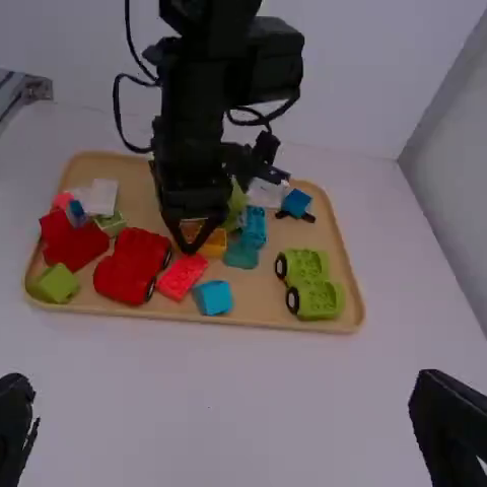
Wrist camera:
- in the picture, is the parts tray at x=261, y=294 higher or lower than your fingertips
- higher
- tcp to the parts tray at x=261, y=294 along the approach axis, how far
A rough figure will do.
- 32 cm
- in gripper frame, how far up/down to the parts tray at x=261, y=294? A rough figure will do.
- down: 18 cm
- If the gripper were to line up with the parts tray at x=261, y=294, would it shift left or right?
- right
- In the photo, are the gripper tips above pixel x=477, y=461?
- yes
